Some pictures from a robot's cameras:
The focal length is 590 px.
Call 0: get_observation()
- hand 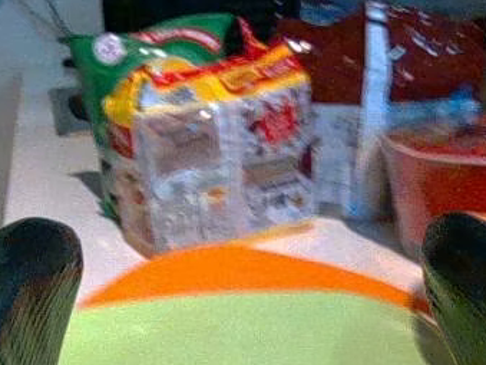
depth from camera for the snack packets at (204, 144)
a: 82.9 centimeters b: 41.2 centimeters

b

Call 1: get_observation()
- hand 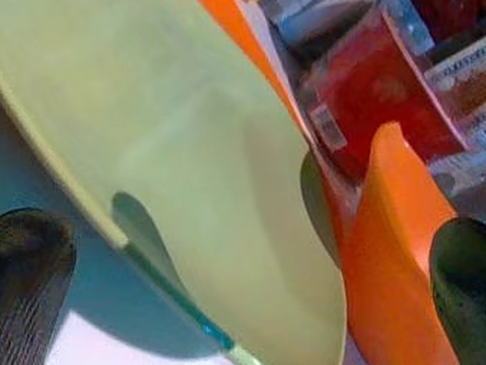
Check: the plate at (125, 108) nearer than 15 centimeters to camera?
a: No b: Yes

a

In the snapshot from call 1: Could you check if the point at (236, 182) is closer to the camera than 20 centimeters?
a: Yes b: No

b

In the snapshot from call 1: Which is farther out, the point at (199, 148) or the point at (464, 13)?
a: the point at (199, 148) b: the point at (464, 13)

b

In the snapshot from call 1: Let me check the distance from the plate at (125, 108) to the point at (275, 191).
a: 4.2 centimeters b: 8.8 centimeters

b

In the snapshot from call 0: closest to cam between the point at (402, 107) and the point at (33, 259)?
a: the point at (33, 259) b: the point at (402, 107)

a

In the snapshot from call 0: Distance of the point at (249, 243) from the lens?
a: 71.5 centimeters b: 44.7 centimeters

b

